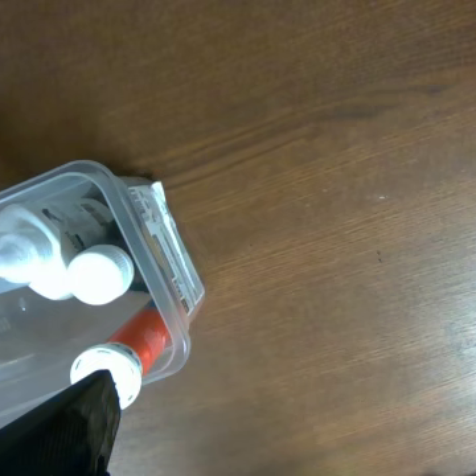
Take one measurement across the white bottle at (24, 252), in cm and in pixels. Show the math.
Actual size ≈ 4.5 cm
Edge pixels: (21, 206), (27, 285)
Size in the image = √((27 − 21)² + (285 − 206)²) = 79 px
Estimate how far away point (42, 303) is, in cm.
35.4
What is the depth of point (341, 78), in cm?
30.9
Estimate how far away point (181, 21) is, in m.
0.308
